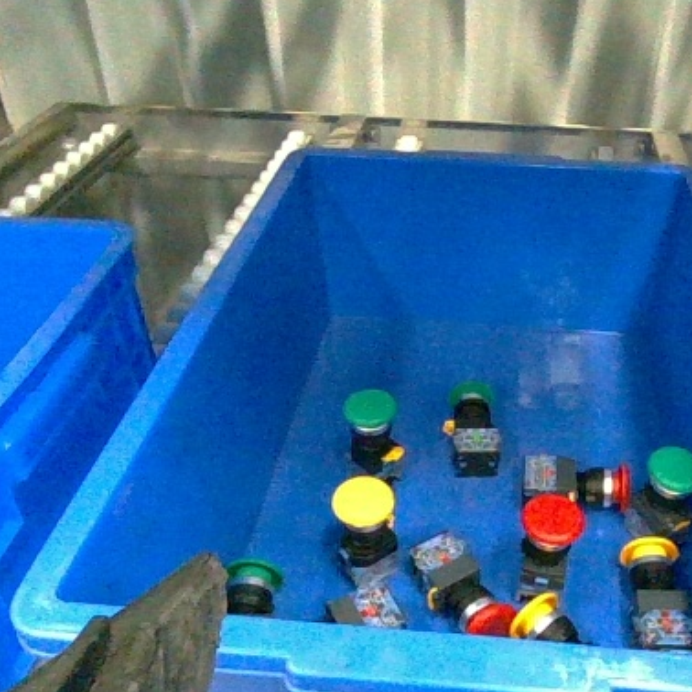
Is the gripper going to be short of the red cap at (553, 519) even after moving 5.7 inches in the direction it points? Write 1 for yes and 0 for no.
1
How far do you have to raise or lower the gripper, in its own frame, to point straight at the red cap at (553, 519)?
Down by 8.7 inches
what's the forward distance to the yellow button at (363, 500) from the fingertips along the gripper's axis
12.1 inches
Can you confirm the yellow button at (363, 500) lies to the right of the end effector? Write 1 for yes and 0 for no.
0
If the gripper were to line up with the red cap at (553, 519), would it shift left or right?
Right
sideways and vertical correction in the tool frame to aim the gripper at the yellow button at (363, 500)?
Left by 2.6 inches, down by 8.3 inches
